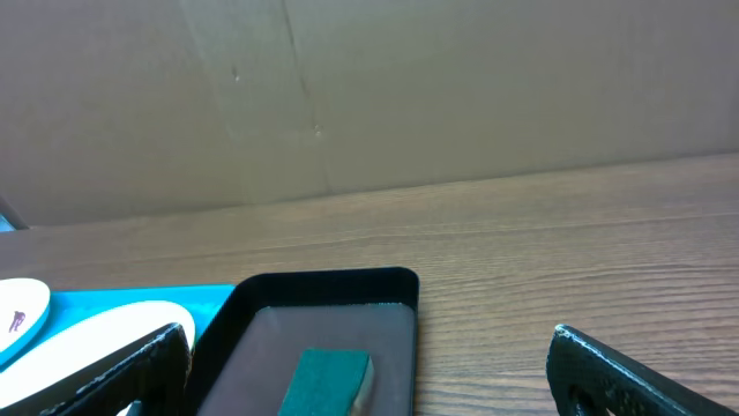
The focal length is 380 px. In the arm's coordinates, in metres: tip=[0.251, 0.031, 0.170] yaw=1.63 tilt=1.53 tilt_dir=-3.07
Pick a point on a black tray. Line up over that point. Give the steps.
Black tray: pixel (323, 288)
Going straight down, the gripper lands: below the picture
Error right in the picture ≈ -0.074 m
Error up in the picture ≈ 0.235 m
Picture right, in the arm's axes = (cos(yaw), sin(yaw)) = (cos(1.63), sin(1.63)) = (-0.059, 0.998)
Picture up, in the arm's axes = (-sin(yaw), cos(yaw)) = (-0.998, -0.059)
Move = error right × picture right + error up × picture up = -0.074 × (-0.059, 0.998) + 0.235 × (-0.998, -0.059) = (-0.230, -0.088) m
Target = tip + move = (0.251, 0.031) + (-0.230, -0.088) = (0.021, -0.057) m
Distance to move = √((-0.230)² + (-0.088)²) = 0.246 m
Lined up to begin with (within 0.02 m)? 0.246 ≥ 0.02, so no
